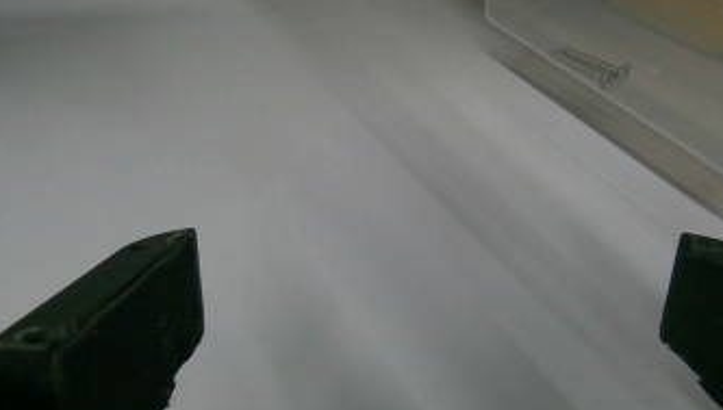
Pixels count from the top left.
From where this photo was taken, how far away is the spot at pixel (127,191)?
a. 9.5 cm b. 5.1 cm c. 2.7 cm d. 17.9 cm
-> d.
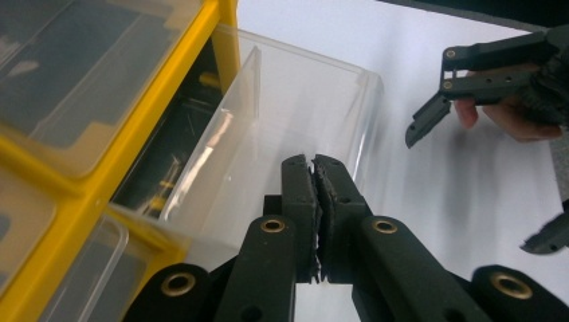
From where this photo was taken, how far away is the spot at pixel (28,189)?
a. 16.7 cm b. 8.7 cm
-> b.
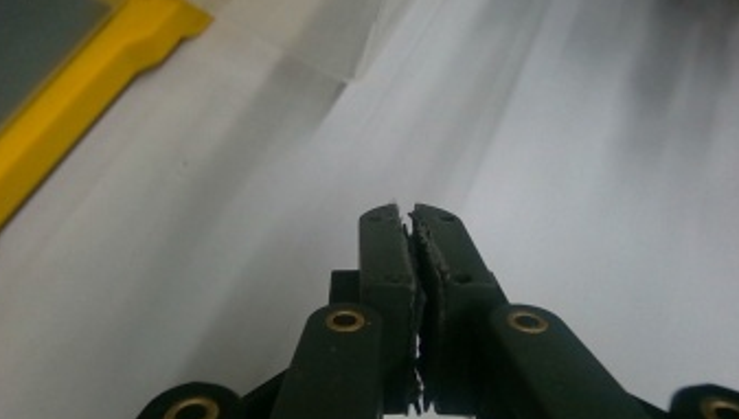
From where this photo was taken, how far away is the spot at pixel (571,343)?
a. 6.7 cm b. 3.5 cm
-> a.
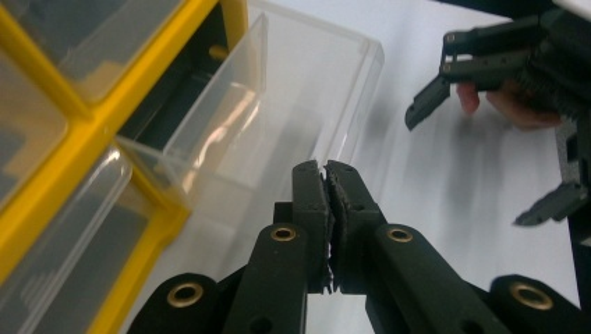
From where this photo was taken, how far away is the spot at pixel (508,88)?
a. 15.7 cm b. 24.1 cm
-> b.
